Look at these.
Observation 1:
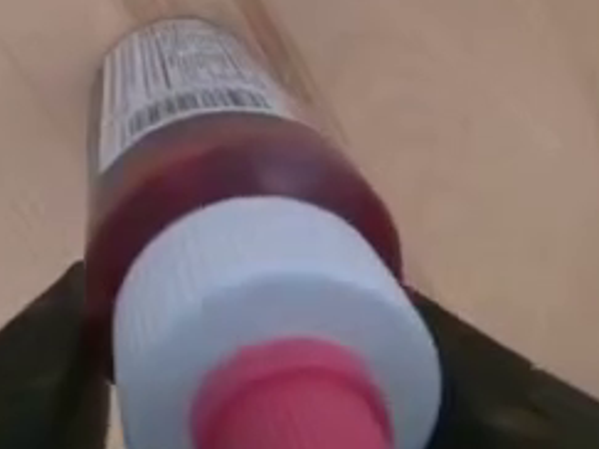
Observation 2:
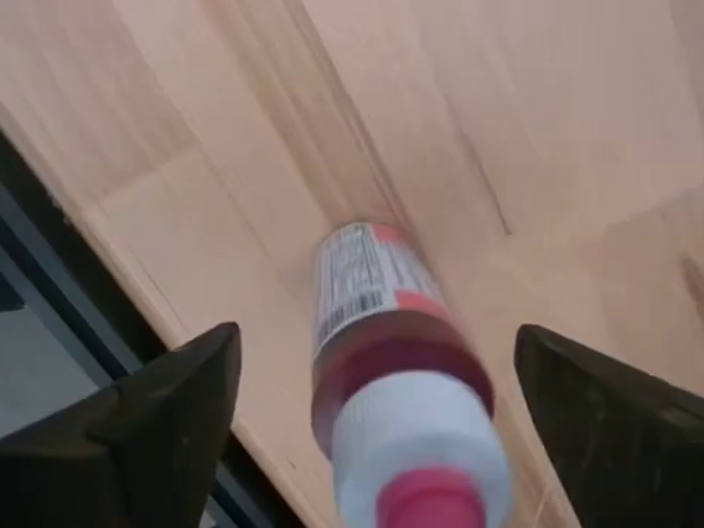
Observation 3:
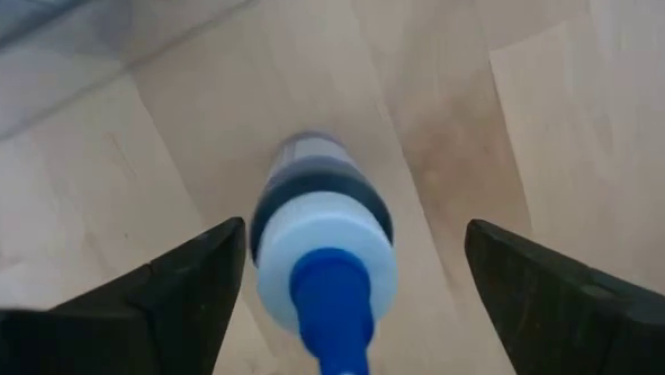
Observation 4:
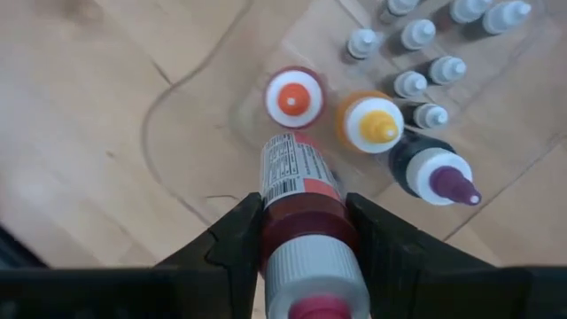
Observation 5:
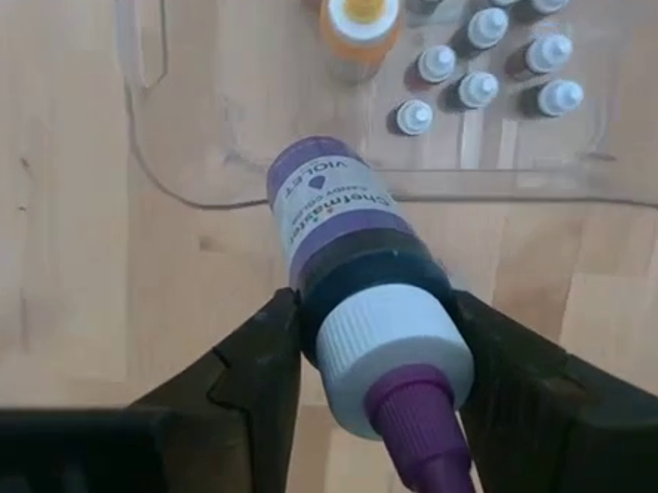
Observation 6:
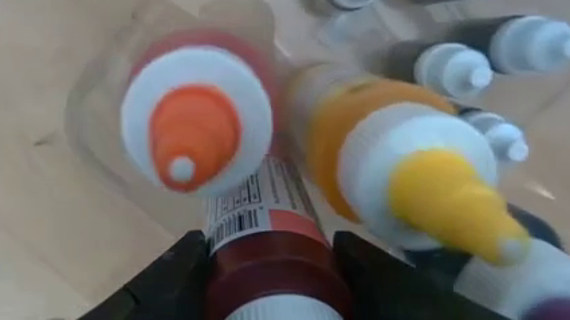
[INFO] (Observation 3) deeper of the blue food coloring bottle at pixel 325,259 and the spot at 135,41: the spot at 135,41
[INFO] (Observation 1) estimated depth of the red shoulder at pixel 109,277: 8 cm
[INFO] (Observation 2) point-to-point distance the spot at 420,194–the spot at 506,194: 3 cm
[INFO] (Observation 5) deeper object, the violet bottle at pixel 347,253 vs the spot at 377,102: the spot at 377,102
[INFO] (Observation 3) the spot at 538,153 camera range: 17 cm
